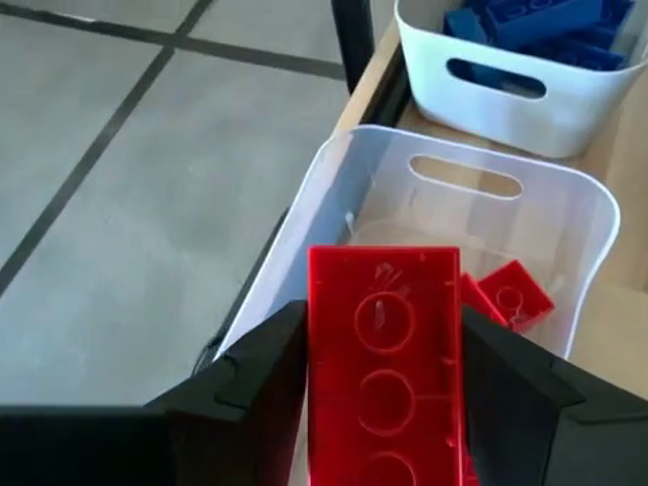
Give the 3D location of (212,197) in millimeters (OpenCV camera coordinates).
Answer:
(-356, -145, 1421)

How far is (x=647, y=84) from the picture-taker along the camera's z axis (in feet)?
0.926

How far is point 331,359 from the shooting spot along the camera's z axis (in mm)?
89

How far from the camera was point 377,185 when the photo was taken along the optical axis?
27.6 centimetres

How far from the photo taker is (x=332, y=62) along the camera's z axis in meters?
1.570

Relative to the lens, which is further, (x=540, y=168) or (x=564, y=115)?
(x=564, y=115)

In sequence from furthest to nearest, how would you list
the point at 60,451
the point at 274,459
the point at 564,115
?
the point at 564,115 → the point at 274,459 → the point at 60,451

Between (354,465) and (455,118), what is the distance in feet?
0.833

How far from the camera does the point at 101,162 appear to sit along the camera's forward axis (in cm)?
161.6

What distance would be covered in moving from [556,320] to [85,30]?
2410 mm

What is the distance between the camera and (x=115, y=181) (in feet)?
5.111

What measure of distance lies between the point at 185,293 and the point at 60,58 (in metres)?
1.427

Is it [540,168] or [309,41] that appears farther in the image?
[309,41]

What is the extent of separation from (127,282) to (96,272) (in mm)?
129

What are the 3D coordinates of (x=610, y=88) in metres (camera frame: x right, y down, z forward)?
(0.140, -0.076, 0.208)

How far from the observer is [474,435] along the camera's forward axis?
0.271 feet

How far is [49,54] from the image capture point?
2.023 m

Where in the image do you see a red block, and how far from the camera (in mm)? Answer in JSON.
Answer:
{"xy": [386, 354], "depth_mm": 88}
